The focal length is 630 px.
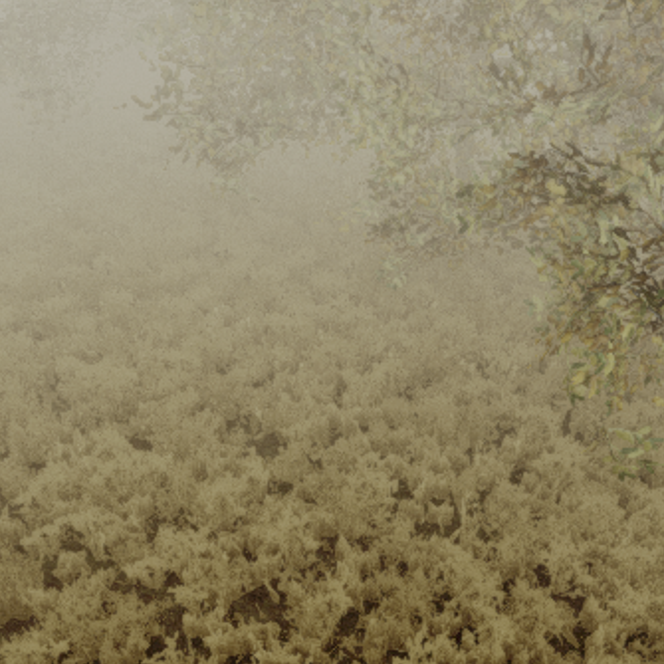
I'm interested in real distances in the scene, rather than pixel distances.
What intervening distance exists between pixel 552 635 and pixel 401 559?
175 cm

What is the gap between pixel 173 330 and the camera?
1007 cm

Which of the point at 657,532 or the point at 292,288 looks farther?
the point at 292,288

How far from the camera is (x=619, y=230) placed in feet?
17.1

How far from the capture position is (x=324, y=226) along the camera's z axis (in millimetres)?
13732

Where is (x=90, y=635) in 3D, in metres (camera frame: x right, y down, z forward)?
(-2.18, 2.78, 5.65)

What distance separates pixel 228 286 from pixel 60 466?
5.03 m

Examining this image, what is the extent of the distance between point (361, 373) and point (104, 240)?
6592mm

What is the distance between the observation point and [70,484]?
23.3 ft

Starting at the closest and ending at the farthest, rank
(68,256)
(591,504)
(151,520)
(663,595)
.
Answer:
(663,595) → (591,504) → (151,520) → (68,256)

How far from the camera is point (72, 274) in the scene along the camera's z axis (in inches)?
478

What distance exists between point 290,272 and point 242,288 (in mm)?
1735

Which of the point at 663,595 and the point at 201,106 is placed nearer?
the point at 663,595

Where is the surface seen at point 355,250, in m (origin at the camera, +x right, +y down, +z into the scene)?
(0.55, -1.53, 13.12)

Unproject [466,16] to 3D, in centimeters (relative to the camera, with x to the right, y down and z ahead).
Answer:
(193, -427, 940)

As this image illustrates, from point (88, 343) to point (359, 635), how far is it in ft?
21.3

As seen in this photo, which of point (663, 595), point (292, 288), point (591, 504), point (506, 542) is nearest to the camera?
point (663, 595)

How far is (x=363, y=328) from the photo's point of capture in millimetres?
9972

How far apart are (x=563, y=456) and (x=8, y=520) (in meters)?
6.29

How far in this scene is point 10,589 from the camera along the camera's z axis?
5.90 metres

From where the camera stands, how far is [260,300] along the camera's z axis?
11.0m

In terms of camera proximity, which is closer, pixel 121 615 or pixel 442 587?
pixel 121 615

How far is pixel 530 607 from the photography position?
551cm
